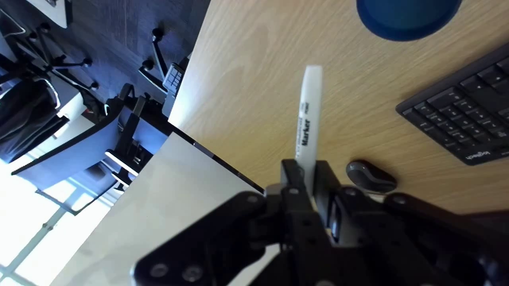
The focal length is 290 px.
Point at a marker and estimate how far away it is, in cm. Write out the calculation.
Position in the image: (310, 123)
Opposite edges: (304, 171), (313, 65)
Apparent size = sqrt((313 - 304)^2 + (171 - 65)^2) = 106 px
True size ≈ 5.7 cm
Depth = focal length * true size / apparent size = 290 * 5.7 / 106 = 15.6 cm
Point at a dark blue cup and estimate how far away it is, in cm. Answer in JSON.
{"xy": [407, 18], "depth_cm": 25.6}
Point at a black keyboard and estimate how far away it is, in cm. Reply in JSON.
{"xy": [465, 107], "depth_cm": 35.4}
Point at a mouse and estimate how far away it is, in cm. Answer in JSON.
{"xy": [370, 175], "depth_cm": 55.3}
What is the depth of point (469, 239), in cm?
9.7
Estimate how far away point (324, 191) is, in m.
0.145
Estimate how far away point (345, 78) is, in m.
0.434
